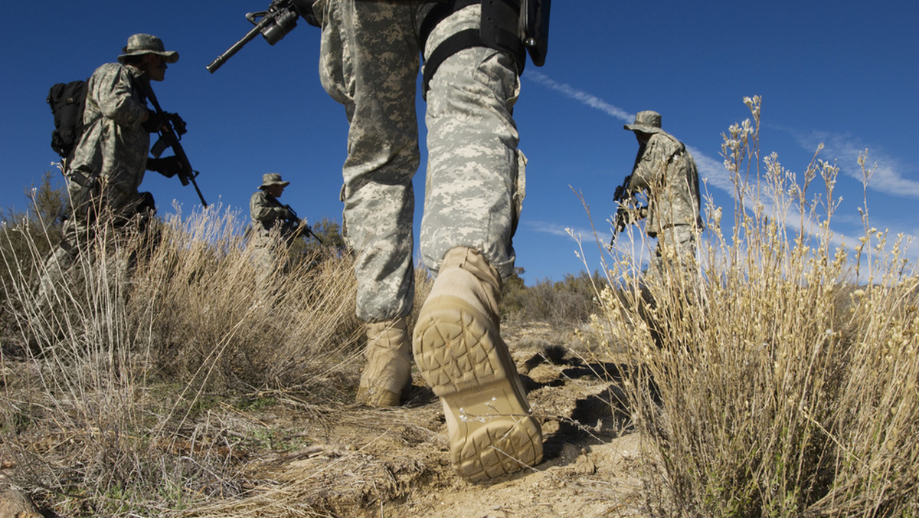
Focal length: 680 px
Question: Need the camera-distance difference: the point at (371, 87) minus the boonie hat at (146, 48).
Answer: -1.75 m

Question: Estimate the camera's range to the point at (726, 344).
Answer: 0.96 m

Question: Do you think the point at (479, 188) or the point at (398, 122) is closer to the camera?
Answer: the point at (479, 188)

